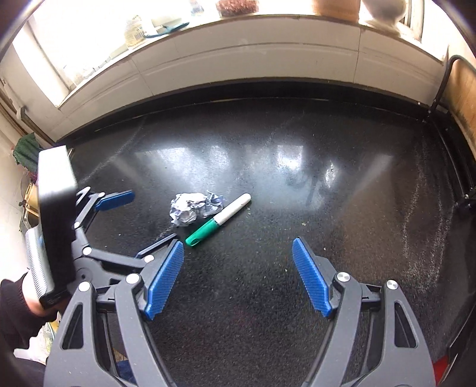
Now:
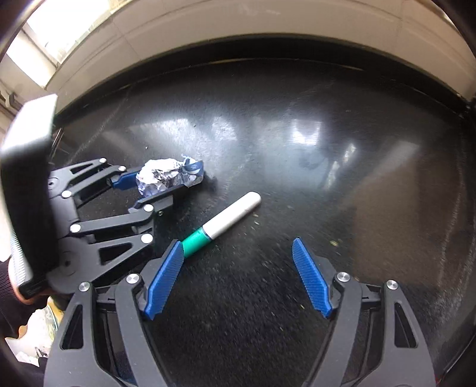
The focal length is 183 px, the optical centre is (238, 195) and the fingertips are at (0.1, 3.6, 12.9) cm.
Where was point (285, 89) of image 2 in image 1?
[268, 123]
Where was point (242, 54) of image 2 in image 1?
[235, 95]
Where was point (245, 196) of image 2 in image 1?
[242, 195]
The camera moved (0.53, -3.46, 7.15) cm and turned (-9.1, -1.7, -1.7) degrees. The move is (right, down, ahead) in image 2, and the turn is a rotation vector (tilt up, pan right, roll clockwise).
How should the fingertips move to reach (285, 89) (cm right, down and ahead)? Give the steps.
Match in image 1: (268, 123)
Lens distortion: too large to triangulate
Depth ≈ 18.6 cm
Right of the camera ≈ 5.5 cm
Down from the camera ≈ -12.5 cm
From the fingertips = (right, down, depth) - fingertips = (5.5, -12.5, 18.6) - (0.1, 3.6, 12.9) = (5.4, -16.1, 5.7) cm
Between the fingers? no
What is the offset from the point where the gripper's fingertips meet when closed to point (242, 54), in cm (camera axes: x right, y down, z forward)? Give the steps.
Match in image 1: (235, 95)
Lens distortion: too large to triangulate
Depth ≈ 20.8 cm
Right of the camera ≈ 0.4 cm
Down from the camera ≈ -20.6 cm
From the fingertips = (right, down, depth) - fingertips = (0.4, -20.6, 20.8) - (0.1, 3.6, 12.9) = (0.3, -24.2, 7.9) cm
Between the fingers? no
